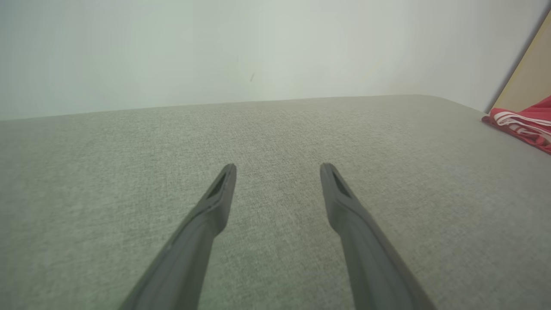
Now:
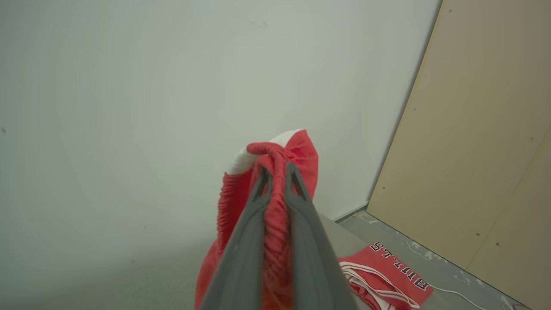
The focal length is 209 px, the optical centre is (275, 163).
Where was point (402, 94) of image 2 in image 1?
out of view
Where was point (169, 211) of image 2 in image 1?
[268, 58]
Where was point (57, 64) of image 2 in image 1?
out of view
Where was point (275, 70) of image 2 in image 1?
out of view
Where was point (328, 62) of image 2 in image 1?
out of view
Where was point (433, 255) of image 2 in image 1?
out of view
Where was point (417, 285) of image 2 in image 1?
out of view
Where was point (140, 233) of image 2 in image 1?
[239, 77]
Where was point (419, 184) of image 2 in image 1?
out of view
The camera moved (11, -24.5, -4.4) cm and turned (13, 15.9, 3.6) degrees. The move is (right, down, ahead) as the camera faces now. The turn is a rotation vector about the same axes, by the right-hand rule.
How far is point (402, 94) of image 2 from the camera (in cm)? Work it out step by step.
Match in image 1: out of view, so can't triangulate
Estimated depth ≈ 115.9 cm
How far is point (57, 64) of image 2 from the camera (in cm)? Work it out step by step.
Match in image 1: out of view, so can't triangulate
Estimated depth ≈ 31.3 cm
